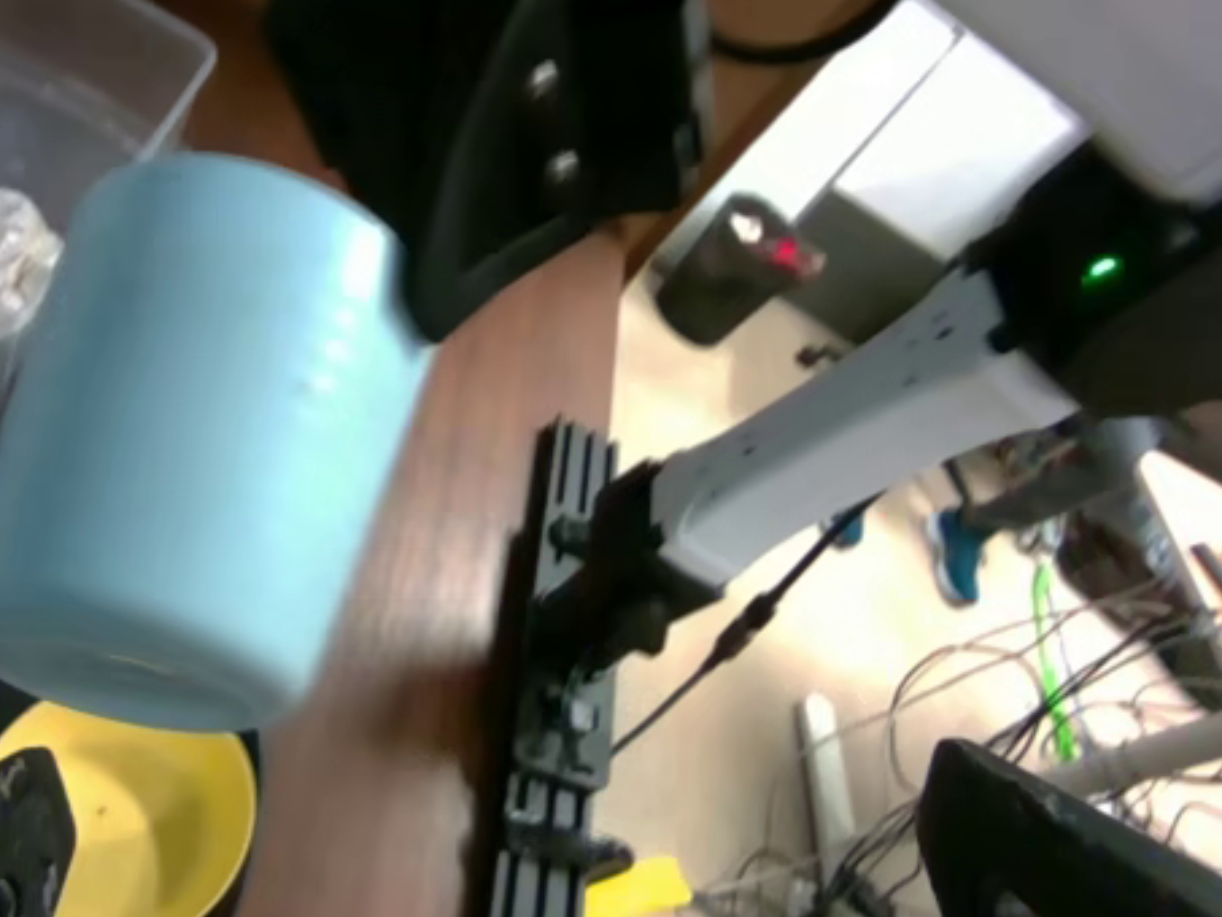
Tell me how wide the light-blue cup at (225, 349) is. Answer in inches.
approximately 2.4 inches
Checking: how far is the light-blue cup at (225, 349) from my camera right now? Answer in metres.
approximately 0.138 metres
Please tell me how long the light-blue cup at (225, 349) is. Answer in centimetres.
approximately 9.9 centimetres
